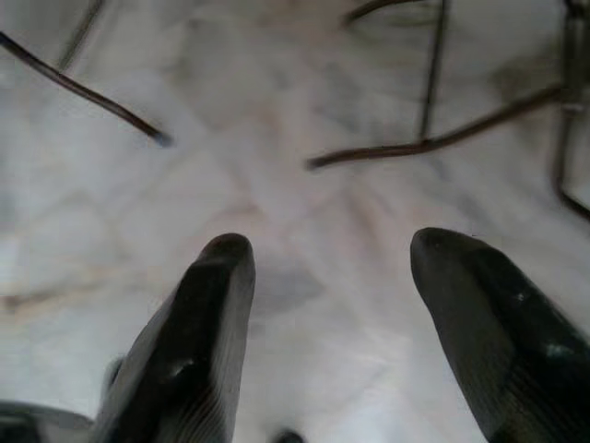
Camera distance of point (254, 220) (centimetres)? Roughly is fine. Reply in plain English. Relative to the camera, point (254, 220) sits at a depth of 78cm.
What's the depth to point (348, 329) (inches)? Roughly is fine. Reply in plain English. Relative to the camera, point (348, 329) sits at a depth of 27in.
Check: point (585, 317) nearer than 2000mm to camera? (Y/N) Y.
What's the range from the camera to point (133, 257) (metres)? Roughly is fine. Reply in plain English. From where the picture was taken, point (133, 257) is about 0.76m away.
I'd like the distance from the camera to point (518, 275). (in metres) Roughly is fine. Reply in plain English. The distance between the lens and point (518, 275) is 0.07m.
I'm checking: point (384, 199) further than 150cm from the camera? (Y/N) N.
